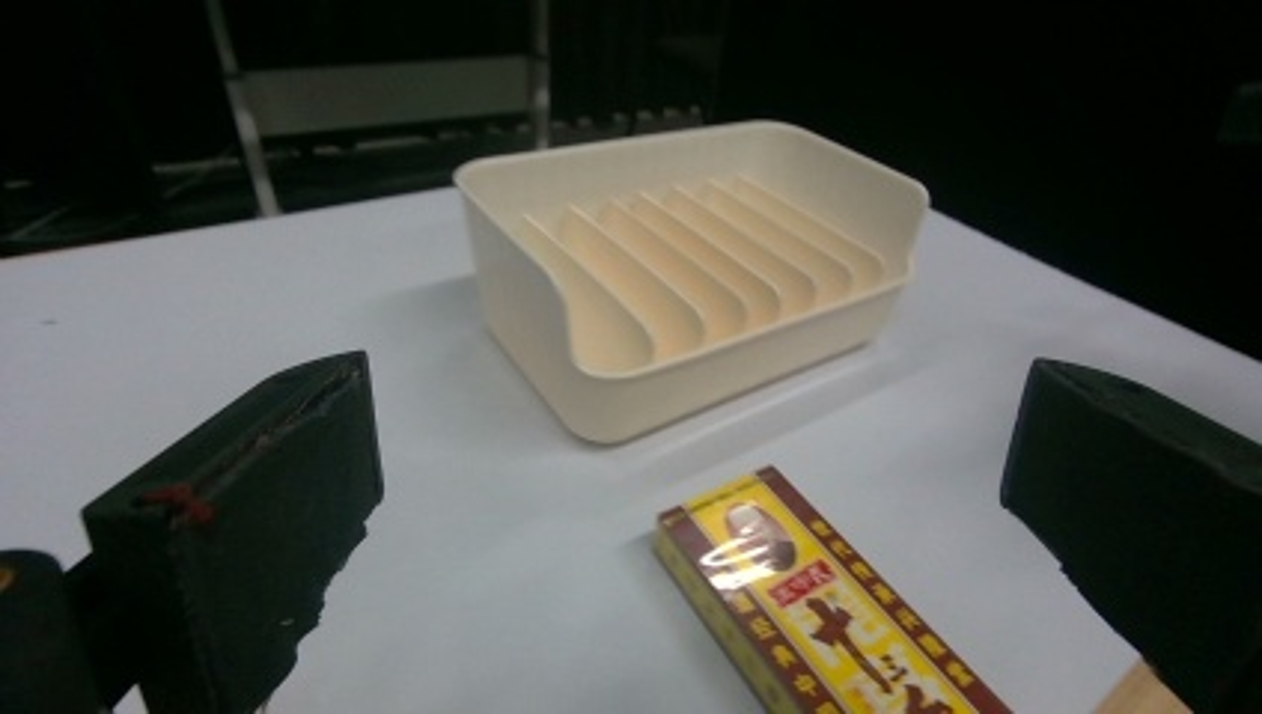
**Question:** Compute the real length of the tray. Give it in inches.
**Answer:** About 9.7 inches

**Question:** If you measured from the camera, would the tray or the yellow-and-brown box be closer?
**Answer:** The yellow-and-brown box

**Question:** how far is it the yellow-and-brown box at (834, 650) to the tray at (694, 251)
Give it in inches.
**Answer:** About 8.4 inches

